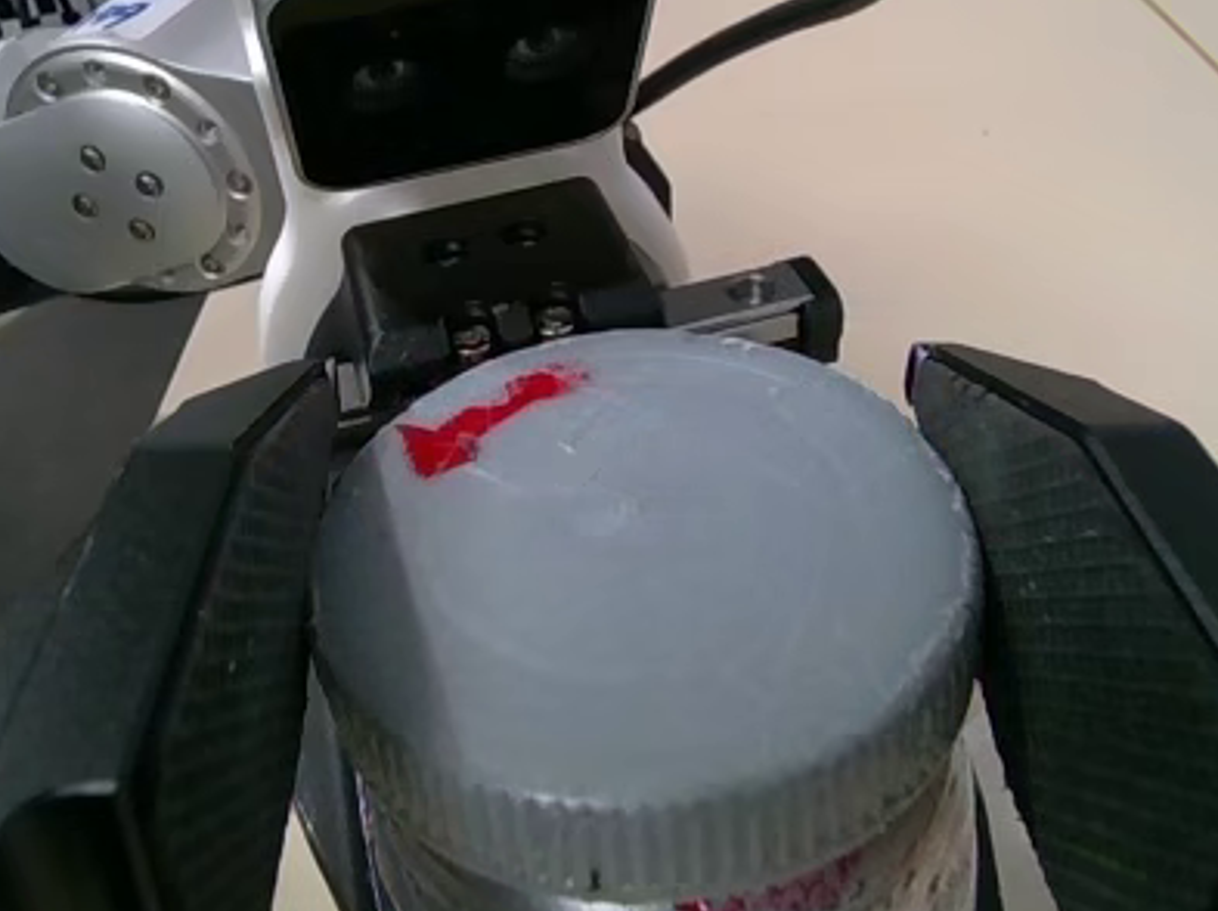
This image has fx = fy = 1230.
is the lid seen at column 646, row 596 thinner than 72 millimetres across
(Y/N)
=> Y.
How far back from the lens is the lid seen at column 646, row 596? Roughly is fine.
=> 8 centimetres from the camera.
